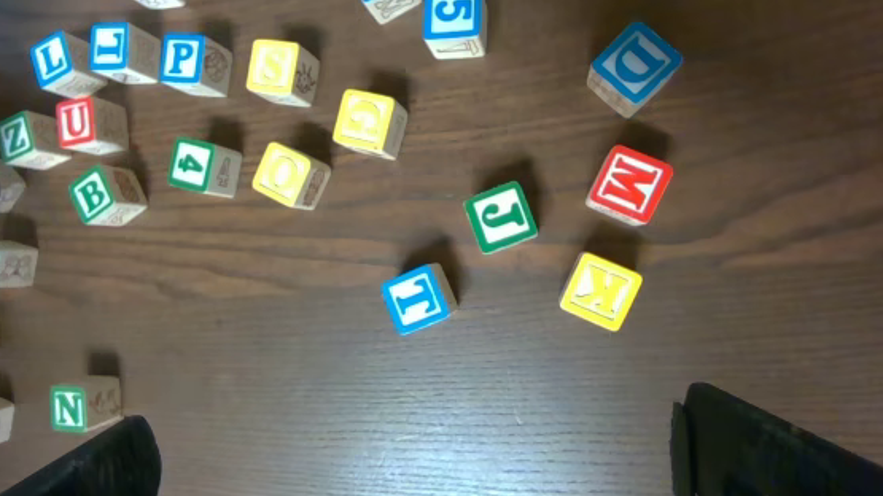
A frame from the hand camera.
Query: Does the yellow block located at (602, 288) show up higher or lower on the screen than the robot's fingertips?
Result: In the picture, the yellow block located at (602, 288) appears higher than the robot's fingertips.
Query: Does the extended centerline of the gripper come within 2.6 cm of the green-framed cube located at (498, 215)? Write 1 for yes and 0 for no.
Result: 0
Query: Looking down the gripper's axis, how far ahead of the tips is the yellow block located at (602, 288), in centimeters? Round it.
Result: Roughly 15 cm ahead of the tips.
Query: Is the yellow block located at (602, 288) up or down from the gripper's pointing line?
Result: Move down.
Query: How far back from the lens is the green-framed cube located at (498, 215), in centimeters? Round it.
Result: Around 26 cm.
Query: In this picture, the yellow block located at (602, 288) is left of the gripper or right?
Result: Right, I think.
